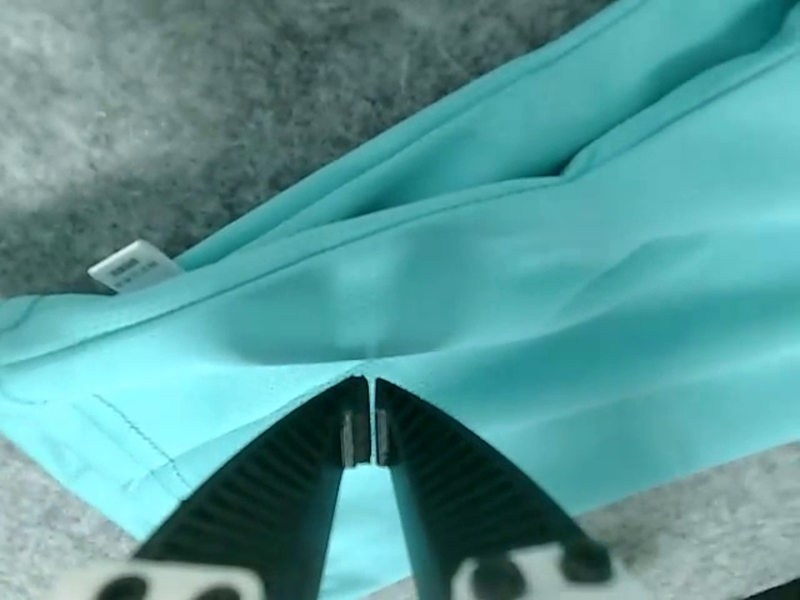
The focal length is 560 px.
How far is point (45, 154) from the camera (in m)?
0.112
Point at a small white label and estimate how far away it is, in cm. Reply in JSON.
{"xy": [140, 265], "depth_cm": 12.7}
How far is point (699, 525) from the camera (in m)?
0.214
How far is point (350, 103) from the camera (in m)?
0.112
